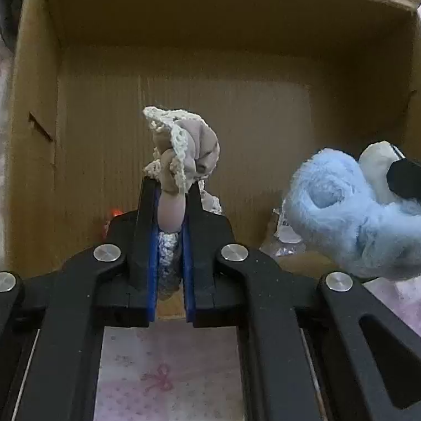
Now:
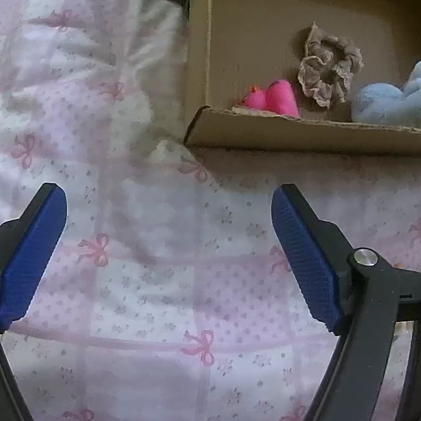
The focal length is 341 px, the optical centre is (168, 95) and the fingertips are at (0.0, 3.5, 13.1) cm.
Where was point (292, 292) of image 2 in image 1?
[172, 406]
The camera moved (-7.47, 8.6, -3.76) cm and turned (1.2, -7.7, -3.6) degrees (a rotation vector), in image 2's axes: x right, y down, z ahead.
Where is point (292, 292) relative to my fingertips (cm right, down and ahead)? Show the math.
In image 1: (172, 406)
Lens distortion: too large to triangulate
Depth ≈ 19.2 cm
Right of the camera ≈ 8.3 cm
Down from the camera ≈ 13.3 cm
From the fingertips = (right, down, depth) - fingertips = (8.3, 13.3, 19.2) - (0.0, 3.5, 13.1) = (8.3, 9.8, 6.1) cm
Between the fingers? no
